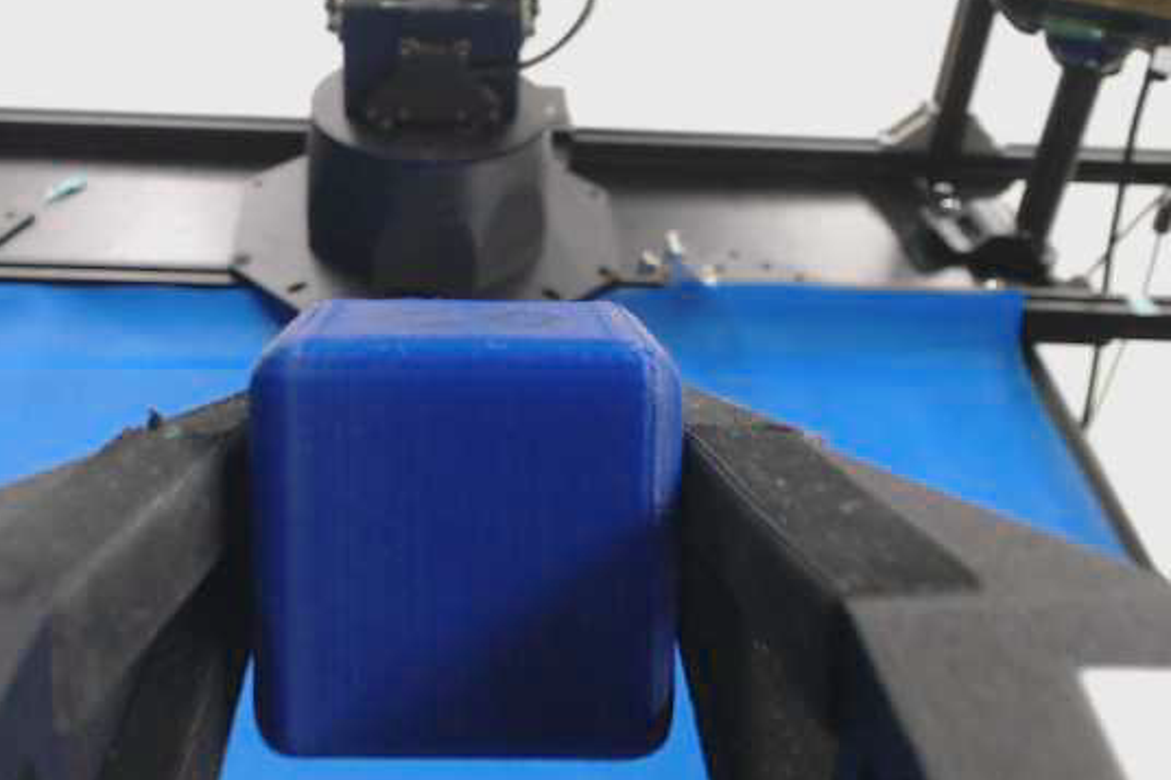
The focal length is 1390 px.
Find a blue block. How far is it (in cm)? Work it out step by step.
Position in the image: (459, 525)
Edge pixels: (252, 530), (665, 530)
Size in pixels = 665 − 252 = 413 px
Real size ≈ 4.1 cm
Distance = focal length × real size ÷ size in pixels = 1390 × 4.1 ÷ 413 = 13.8 cm
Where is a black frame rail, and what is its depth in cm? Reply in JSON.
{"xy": [33, 134], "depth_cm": 85.8}
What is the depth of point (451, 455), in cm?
13.5
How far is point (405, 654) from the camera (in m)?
0.137
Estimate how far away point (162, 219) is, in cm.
79.8
